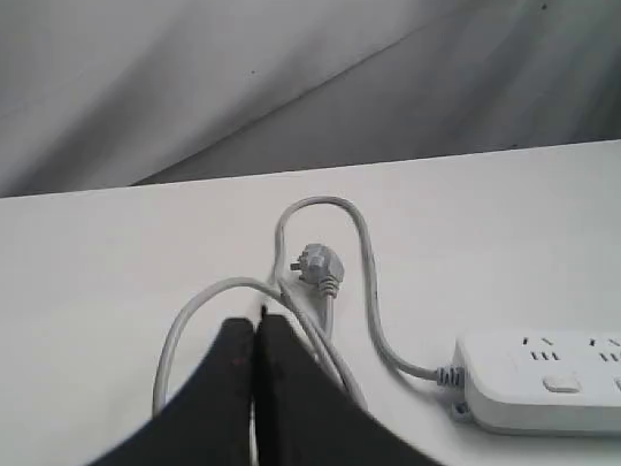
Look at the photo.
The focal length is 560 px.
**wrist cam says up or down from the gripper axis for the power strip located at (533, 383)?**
down

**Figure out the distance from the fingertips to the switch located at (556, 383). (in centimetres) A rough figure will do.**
about 28 cm

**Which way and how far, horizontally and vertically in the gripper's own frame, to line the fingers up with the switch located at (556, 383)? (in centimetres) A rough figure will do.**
right 18 cm / down 13 cm

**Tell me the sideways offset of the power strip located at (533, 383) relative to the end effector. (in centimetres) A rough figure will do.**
right 16 cm

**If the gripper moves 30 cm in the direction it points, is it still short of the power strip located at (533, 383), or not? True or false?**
false

